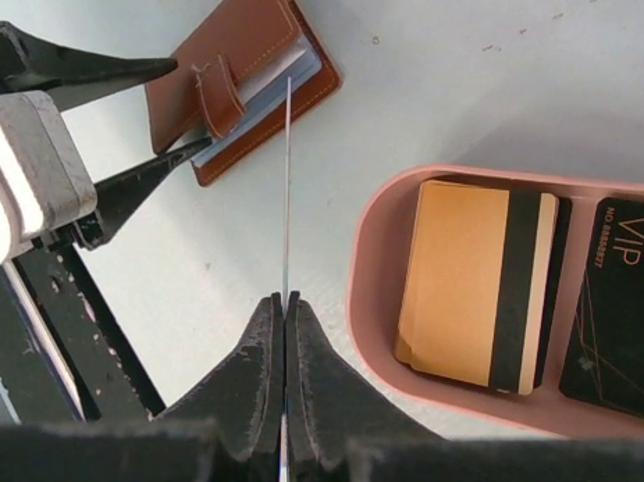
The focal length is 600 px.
How much more depth does the spot at column 291, row 96 have than the spot at column 591, row 45?
1. 8.7 cm
2. 6.1 cm
3. 12.5 cm
2

How far is the spot at column 338, row 149 from me, looking through this camera?
1. 65.3 cm
2. 31.8 cm
2

Tell me how far into the scene the spot at column 2, row 274 sits, measured from the camera.
1. 45.0 cm
2. 6.2 cm
3. 23.2 cm
4. 12.0 cm
1

